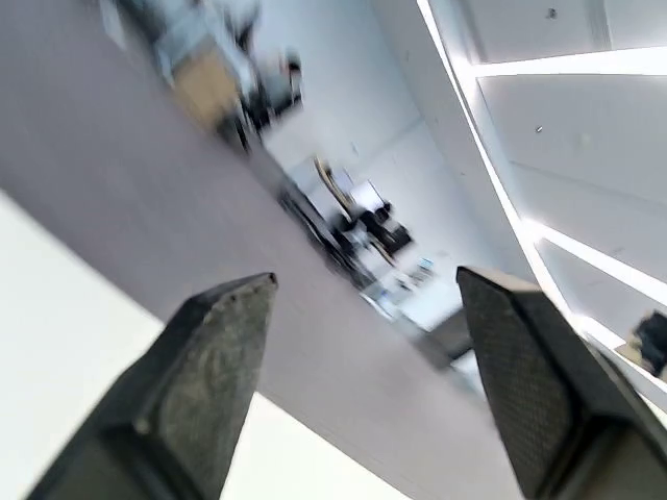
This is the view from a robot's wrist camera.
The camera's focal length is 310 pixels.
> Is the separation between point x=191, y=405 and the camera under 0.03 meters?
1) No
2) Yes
1
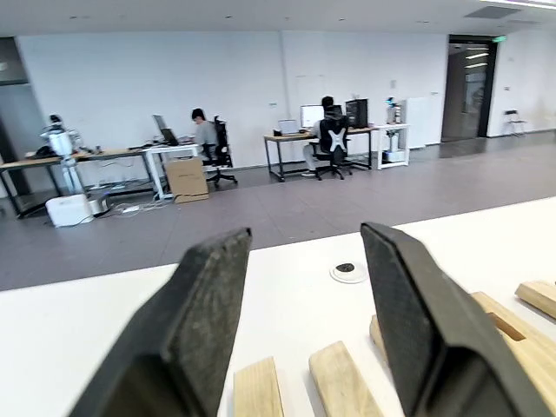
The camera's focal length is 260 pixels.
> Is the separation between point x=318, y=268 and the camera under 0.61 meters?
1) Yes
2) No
1
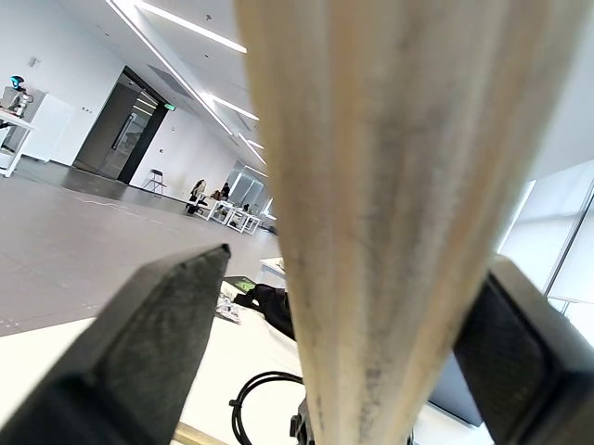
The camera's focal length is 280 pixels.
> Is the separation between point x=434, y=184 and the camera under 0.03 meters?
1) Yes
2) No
2
